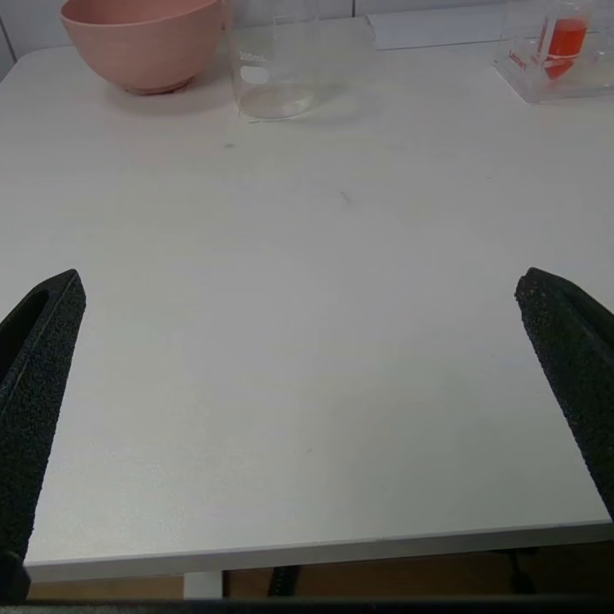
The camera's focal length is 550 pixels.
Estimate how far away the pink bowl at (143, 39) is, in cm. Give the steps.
Physical size ≈ 12.2 cm
Opposite edges: (76, 47), (216, 47)
Size in pixels = 216 - 76 = 140 px
Depth = focal length · physical size / size in pixels = 550 · 12.2 / 140 = 47.9 cm
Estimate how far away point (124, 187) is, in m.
0.397
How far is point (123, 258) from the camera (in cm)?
34.2
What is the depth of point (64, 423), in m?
0.260
